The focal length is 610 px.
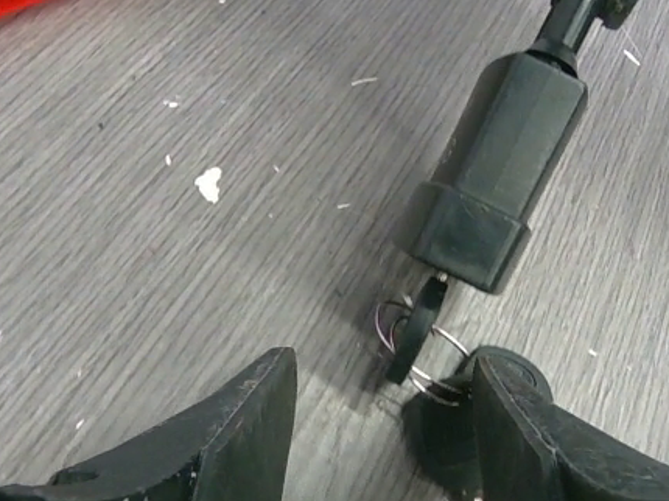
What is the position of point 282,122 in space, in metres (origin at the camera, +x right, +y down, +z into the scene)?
(-0.015, -0.038, 0.187)

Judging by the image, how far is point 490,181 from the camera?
0.122 m

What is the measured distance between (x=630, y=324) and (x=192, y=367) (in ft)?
0.442

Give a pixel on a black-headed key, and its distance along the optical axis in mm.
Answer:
(416, 336), 139 mm

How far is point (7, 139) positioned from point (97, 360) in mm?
63

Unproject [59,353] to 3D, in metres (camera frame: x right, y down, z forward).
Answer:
(-0.062, 0.024, 0.143)

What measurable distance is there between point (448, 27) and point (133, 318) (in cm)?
15.2

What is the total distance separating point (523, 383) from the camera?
0.379 ft

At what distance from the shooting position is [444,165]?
0.129 metres

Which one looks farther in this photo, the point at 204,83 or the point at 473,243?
the point at 204,83

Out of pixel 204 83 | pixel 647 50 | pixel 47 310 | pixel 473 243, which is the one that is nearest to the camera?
pixel 473 243

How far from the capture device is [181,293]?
156 millimetres

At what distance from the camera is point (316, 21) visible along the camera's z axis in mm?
209

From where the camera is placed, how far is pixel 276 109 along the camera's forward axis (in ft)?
0.619

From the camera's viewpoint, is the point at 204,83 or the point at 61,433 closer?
the point at 61,433

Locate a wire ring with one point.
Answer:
(441, 374)

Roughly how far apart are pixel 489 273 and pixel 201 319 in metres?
0.073

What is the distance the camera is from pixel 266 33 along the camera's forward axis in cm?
20.1

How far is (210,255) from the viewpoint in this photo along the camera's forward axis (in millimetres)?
162
